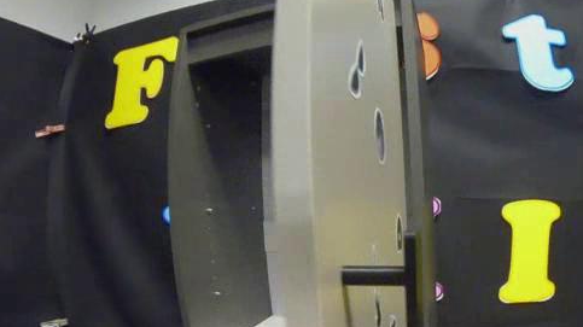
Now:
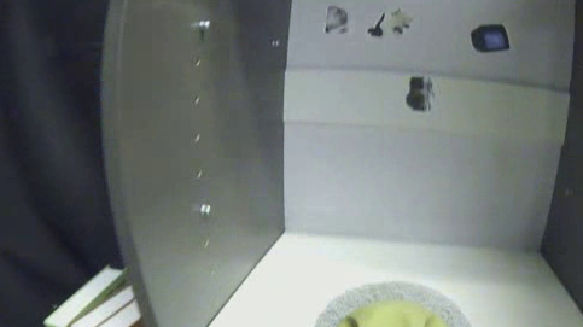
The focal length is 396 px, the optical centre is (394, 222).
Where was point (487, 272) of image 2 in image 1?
hidden
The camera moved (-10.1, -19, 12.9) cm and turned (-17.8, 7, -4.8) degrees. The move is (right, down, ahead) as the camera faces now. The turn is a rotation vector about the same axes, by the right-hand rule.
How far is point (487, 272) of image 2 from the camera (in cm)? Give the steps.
Match in image 1: hidden, so can't triangulate
Depth by eye ~ 45.9 cm
